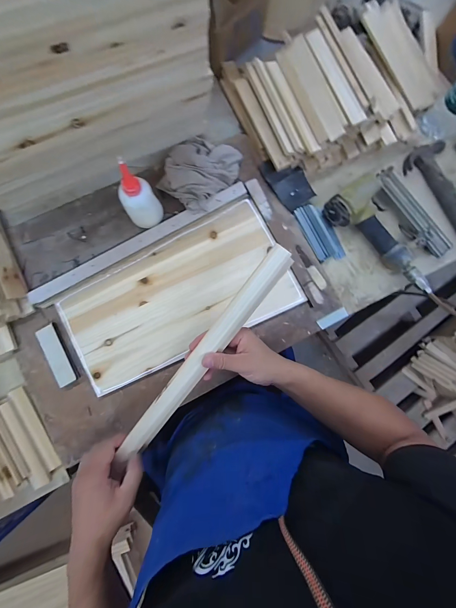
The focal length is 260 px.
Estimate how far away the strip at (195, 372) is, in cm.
38.2
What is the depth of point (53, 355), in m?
0.46
